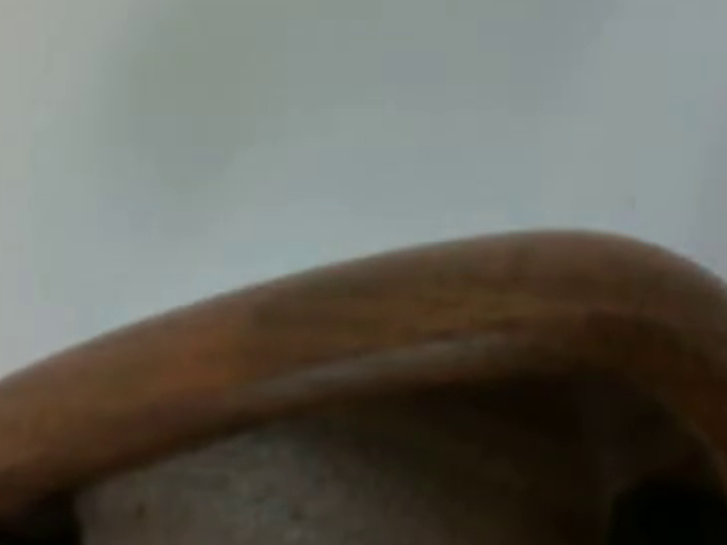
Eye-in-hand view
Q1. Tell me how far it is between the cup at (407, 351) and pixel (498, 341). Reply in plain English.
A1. That's roughly 8 mm.

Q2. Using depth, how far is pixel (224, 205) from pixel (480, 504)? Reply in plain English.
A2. They're about 172 mm apart.

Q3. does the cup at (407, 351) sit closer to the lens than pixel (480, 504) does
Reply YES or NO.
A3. YES

